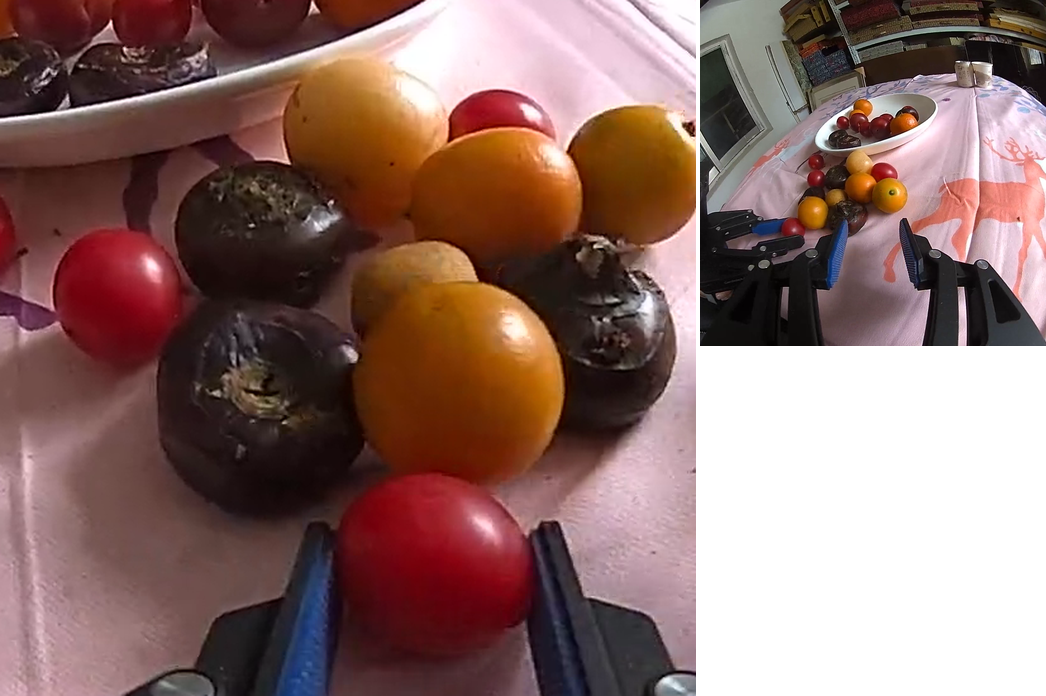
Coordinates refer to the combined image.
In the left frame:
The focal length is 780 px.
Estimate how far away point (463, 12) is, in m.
0.300
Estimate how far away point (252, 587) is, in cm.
13.3
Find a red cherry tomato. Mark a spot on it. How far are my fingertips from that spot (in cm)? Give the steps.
Where the fingertips would meet: at (429, 559), depth ≈ 13.1 cm
Red cherry tomato: at (437, 562), depth ≈ 10.8 cm
Ahead = object depth − fingertip depth = 10.8 − 13.1 = -2.3 cm
Right of the fingertips ≈ 0.1 cm
Down from the fingertips ≈ -0.6 cm
Straight-line distance = √(ahead² + right² + down²) = √((-2.3)² + 0.1² + (-0.6)²) = 2.4 cm
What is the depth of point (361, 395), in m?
0.135
